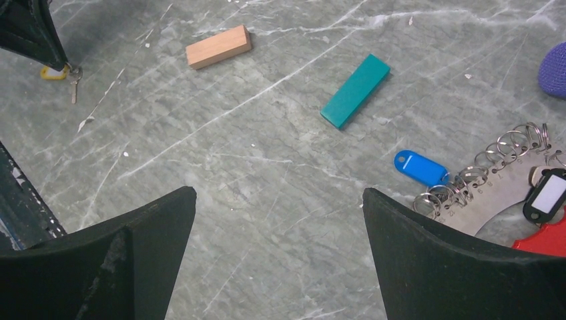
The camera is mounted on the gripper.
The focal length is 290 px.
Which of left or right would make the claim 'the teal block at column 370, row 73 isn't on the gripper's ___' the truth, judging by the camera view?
Left.
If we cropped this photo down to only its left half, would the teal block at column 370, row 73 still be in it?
No.
